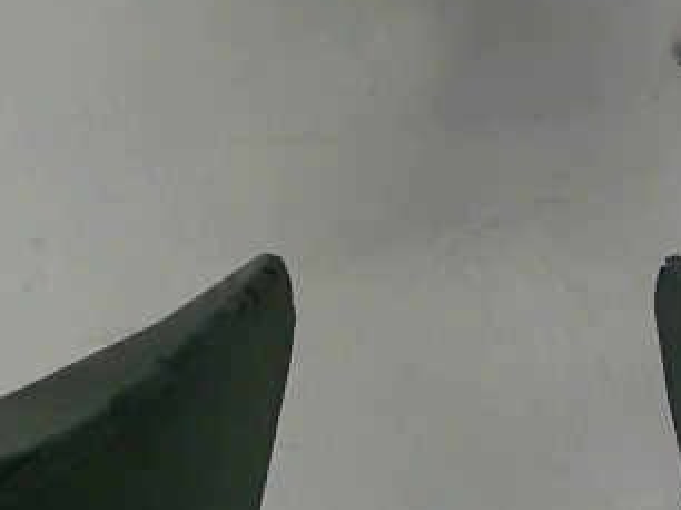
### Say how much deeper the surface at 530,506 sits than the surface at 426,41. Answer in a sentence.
Behind the surface at 426,41, at a greater camera distance, sits the surface at 530,506, by 5 cm.

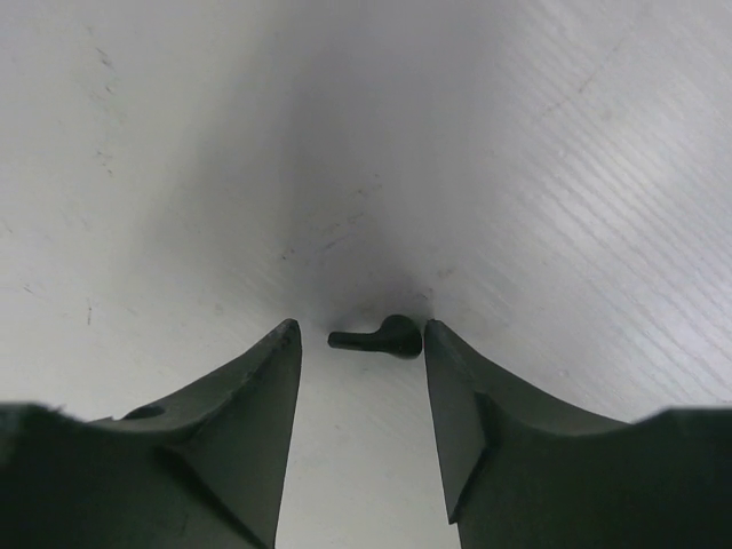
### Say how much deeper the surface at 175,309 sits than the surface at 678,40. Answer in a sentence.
Behind the surface at 678,40, at a greater camera distance, sits the surface at 175,309, by 6 cm.

